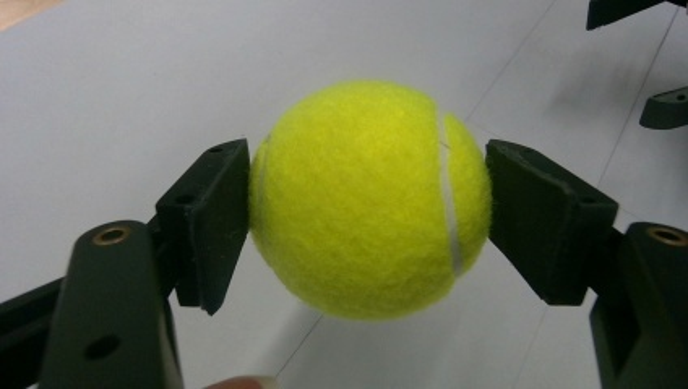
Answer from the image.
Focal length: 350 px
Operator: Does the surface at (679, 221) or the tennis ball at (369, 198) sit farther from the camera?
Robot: The surface at (679, 221)
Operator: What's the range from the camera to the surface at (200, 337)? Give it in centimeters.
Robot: 16.4 centimeters
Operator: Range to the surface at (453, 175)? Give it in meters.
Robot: 0.070 meters
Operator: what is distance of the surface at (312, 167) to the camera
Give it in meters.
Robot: 0.069 meters
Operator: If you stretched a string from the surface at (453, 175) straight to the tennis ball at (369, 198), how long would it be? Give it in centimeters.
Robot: 1.8 centimeters
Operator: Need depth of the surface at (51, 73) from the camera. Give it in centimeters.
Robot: 23.2 centimeters
